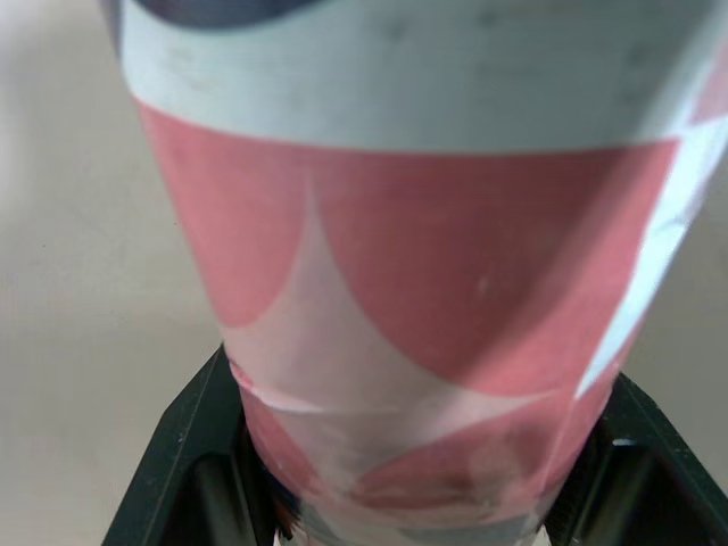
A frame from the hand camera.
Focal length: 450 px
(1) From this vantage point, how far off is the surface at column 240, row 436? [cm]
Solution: about 6.2 cm
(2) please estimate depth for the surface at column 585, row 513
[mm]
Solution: about 65 mm
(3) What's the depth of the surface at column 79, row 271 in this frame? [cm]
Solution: about 11.6 cm
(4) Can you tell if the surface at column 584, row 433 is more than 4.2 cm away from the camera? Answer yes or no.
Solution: yes
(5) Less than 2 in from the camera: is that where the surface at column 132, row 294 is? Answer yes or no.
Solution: no
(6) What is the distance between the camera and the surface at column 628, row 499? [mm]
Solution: about 62 mm
